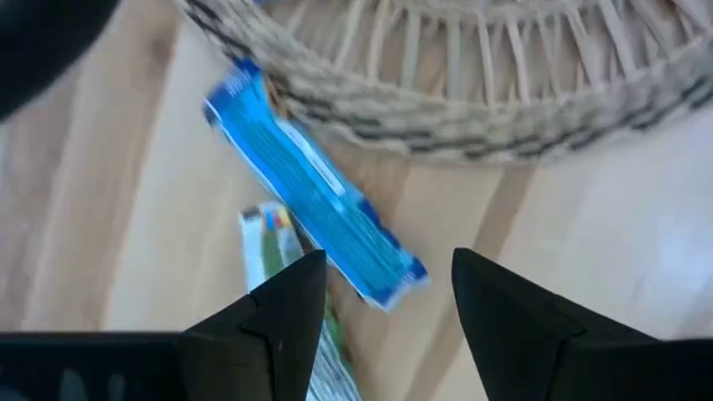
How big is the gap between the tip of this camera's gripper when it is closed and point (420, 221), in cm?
8.8

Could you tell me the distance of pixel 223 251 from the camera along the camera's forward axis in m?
0.20

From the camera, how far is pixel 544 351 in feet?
0.21

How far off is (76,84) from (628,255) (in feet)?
1.00

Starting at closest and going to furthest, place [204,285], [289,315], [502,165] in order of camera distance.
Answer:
1. [289,315]
2. [502,165]
3. [204,285]

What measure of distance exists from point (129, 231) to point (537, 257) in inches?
8.93

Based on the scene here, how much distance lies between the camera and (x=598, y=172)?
0.596 ft

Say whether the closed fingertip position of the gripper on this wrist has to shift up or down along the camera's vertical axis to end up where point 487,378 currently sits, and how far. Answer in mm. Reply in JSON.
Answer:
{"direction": "down", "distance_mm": 22}

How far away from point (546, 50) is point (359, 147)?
0.326 feet

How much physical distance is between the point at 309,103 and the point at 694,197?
19.9 centimetres

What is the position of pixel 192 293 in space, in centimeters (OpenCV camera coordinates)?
(-9.7, 5.2, 20.9)

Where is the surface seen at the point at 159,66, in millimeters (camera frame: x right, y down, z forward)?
(-104, -72, 186)

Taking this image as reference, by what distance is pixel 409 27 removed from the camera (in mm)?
170

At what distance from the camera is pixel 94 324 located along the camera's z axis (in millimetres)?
215

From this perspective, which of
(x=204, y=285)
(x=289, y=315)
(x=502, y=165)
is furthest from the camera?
(x=204, y=285)

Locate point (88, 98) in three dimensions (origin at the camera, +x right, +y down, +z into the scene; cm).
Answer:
(-14.5, -5.6, 19.0)

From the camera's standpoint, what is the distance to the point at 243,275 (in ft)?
0.67

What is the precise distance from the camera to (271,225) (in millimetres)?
187

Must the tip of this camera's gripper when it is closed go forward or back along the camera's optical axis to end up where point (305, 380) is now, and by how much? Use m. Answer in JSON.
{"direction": "back", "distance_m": 0.026}

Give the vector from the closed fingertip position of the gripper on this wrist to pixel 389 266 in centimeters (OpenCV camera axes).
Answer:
(0.5, 1.3, 7.4)

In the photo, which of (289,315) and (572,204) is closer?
(289,315)

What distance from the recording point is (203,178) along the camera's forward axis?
0.20 meters

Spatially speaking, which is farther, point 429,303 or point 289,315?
point 429,303

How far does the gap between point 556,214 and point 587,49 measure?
0.264 feet

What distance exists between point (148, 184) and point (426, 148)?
151mm

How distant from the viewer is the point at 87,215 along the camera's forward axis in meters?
0.20
